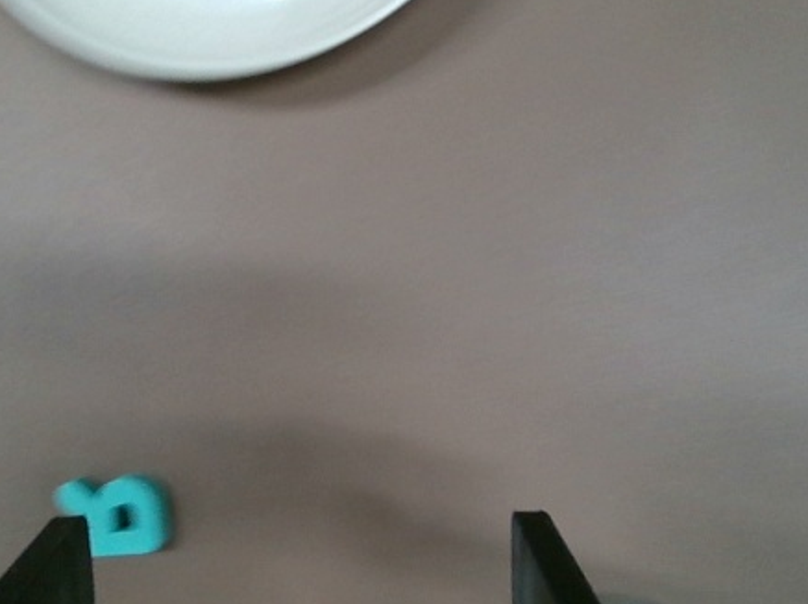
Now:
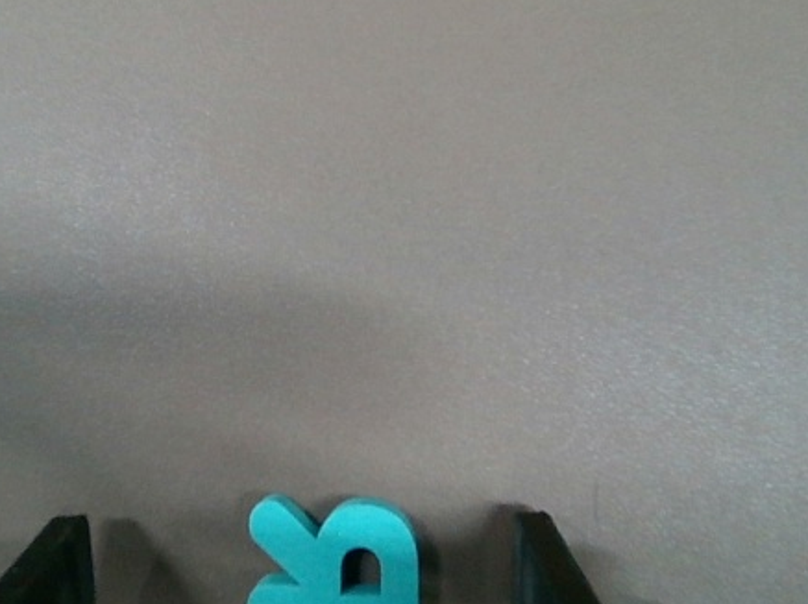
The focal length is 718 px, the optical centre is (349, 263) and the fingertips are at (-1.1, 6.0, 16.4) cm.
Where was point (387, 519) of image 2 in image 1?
[138, 485]
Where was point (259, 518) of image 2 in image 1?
[60, 494]
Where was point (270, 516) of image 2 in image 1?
[67, 492]
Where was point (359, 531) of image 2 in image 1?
[121, 493]
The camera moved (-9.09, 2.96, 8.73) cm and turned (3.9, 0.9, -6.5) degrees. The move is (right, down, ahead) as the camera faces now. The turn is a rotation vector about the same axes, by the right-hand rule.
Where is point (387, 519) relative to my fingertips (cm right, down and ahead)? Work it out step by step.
Same point in image 1: (138, 485)
Lens distortion: small
With the camera's turn undone = (138, 485) rotated by (-3.9, -0.9, 6.5) degrees = (93, 514)
Parallax in x = 93 − 387 = -294 px
Pixels from centre = 93 − 349 = -256 px
Depth = (focal length × move right − pixels from centre × move ahead) / parallax = (718 × (-9.09) − (-256) × 8.73) / (-294) = (-6526.62 − (-2234.88)) / (-294) = -4291.74 / (-294) = 14.6 cm
Right of the camera = (x − centre x) × depth / focal length = (387 − 349) × 14.6 / 718 = 0.8 cm
Down from the camera = (y − centre y) × depth / focal length = (519 − 263) × 14.6 / 718 = 5.2 cm
Offset = (right, down, depth) − fingertips = (0.8, 5.2, 14.6) − (-1.1, 6.0, 16.4) = (1.9, -0.8, -1.8) cm
Would closing now pinch that exact spot? yes
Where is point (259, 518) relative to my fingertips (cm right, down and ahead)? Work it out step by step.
Same point in image 1: (60, 494)
Lens distortion: small
With the camera's turn undone = (60, 494) rotated by (-3.9, -0.9, 6.5) degrees = (12, 515)
Parallax in x = 12 − 259 = -247 px
Pixels from centre = 12 − 349 = -337 px
Depth = (focal length × move right − pixels from centre × move ahead) / parallax = (718 × (-9.09) − (-337) × 8.73) / (-247) = (-6526.62 − (-2942.01)) / (-247) = -3584.61 / (-247) = 14.5 cm
Right of the camera = (x − centre x) × depth / focal length = (259 − 349) × 14.5 / 718 = -1.8 cm
Down from the camera = (y − centre y) × depth / focal length = (518 − 263) × 14.5 / 718 = 5.1 cm
Offset = (right, down, depth) − fingertips = (-1.8, 5.1, 14.5) − (-1.1, 6.0, 16.4) = (-0.7, -0.9, -1.9) cm
Would closing now pinch that exact spot? maybe
